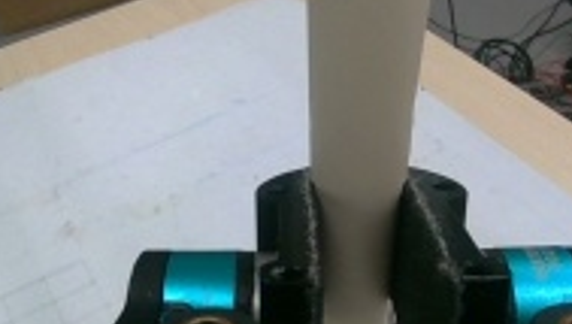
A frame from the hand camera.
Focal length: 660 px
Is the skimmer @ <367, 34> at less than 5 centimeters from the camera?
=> No.
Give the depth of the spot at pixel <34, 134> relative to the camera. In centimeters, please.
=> Around 47.6 centimeters.
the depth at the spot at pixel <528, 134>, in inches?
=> Around 18.0 inches.
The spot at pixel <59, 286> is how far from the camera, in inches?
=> Around 14.5 inches.
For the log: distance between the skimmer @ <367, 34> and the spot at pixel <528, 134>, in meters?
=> Around 0.399 meters.
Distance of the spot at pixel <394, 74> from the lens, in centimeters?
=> Around 9.1 centimeters.
